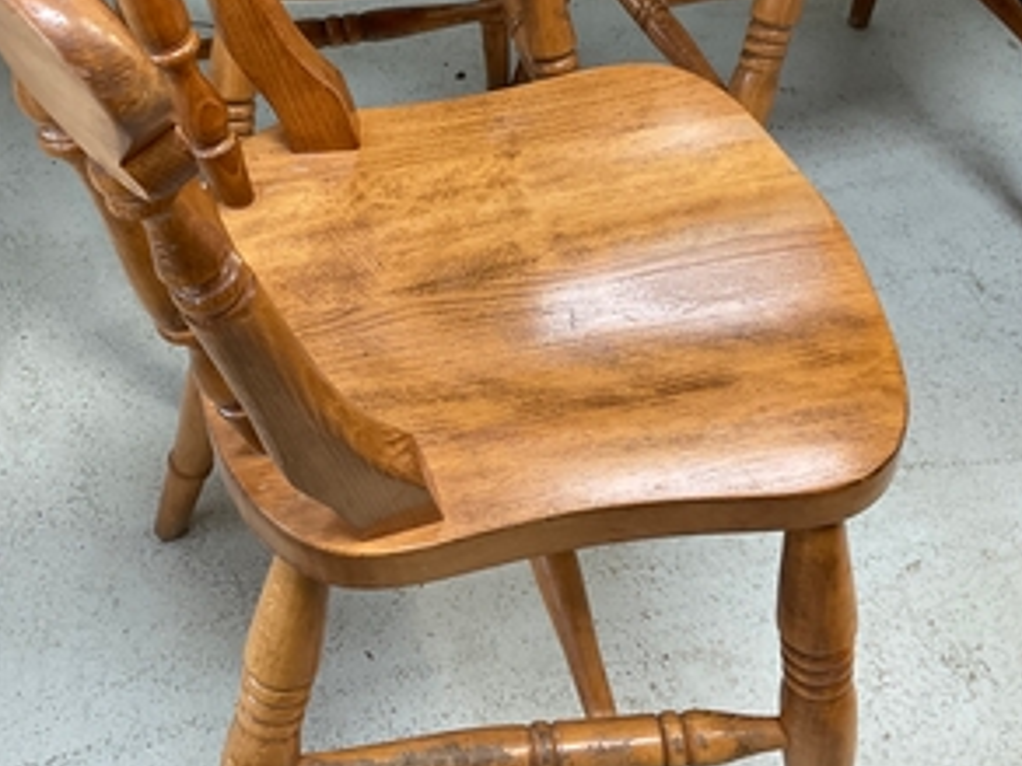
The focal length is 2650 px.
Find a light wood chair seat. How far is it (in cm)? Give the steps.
Position in the image: (575, 327)
Edges: (260, 278), (897, 362)
Span in pixels = sqrt((897 - 260)^2 + (362 - 278)^2) = 643 px
True span: about 38.8 cm
Distance from the camera = focal length * true span / span in pixels = 2650 * 38.8 / 643 = 159.9 cm
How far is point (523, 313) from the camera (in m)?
1.61
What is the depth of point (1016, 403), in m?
2.21
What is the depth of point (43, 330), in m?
2.29
